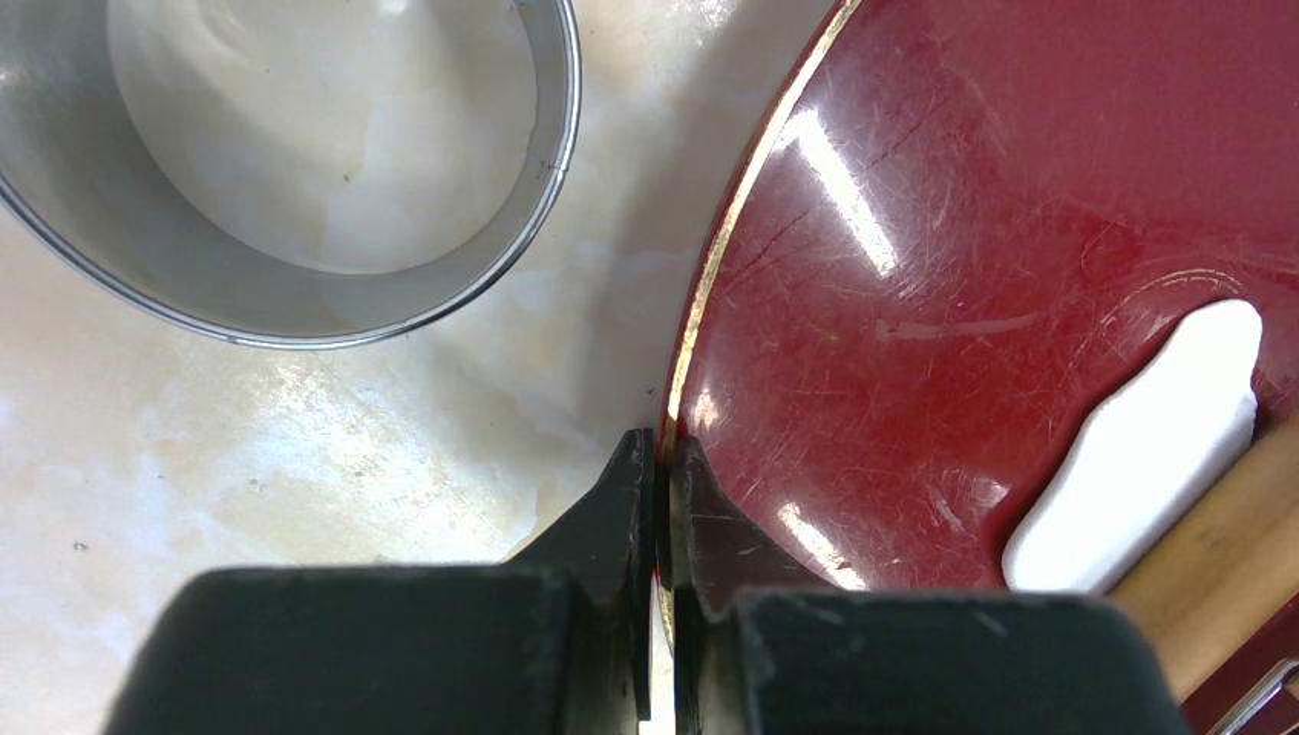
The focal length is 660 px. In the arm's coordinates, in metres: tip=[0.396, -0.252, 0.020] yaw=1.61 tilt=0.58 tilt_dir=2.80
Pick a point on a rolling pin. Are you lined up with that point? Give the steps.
Rolling pin: pixel (1206, 588)
Spot straight below the gripper: (659, 451)
Offset right in the picture ≈ 0.154 m
Offset up in the picture ≈ -0.052 m
Picture right, in the arm's axes = (cos(yaw), sin(yaw)) = (cos(1.61), sin(1.61)) = (-0.039, 0.999)
Picture up, in the arm's axes = (-sin(yaw), cos(yaw)) = (-0.999, -0.039)
Move = offset right × picture right + offset up × picture up = 0.154 × (-0.039, 0.999) + (-0.052) × (-0.999, -0.039) = (0.046, 0.156) m
New position = tip + move = (0.396, -0.252) + (0.046, 0.156) = (0.442, -0.096) m
Distance to move = √(0.046² + 0.156²) = 0.163 m
Lined up (within 0.02 m)? 0.163 ≥ 0.02, so no
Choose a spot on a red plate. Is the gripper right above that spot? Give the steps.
Red plate: pixel (1016, 184)
Spot straight below the gripper: (659, 451)
Offset right in the picture ≈ 0.081 m
Offset up in the picture ≈ 0.058 m
Picture right, in the arm's axes = (cos(yaw), sin(yaw)) = (cos(1.61), sin(1.61)) = (-0.039, 0.999)
Picture up, in the arm's axes = (-sin(yaw), cos(yaw)) = (-0.999, -0.039)
Move = offset right × picture right + offset up × picture up = 0.081 × (-0.039, 0.999) + 0.058 × (-0.999, -0.039) = (-0.061, 0.079) m
New position = tip + move = (0.396, -0.252) + (-0.061, 0.079) = (0.335, -0.173) m
Distance to move = √((-0.061)² + 0.079²) = 0.100 m
Lined up (within 0.02 m)? 0.100 ≥ 0.02, so no
